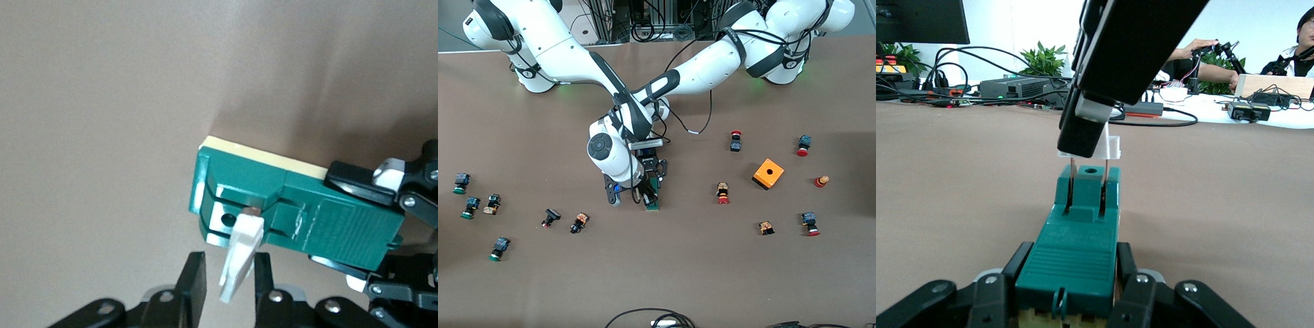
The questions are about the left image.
Prompt: How wide must the gripper open to fit around the white slider at [240, 255]? Tell me briefly.
Response: About 12 millimetres, judging by the image.

Prompt: The white slider at [240, 255] — how long is it? Tell me briefly.
Response: About 47 millimetres.

Prompt: distance from camera to the white slider at [240, 255]? Tell me briefly.
Response: Roughly 151 millimetres from the viewpoint.

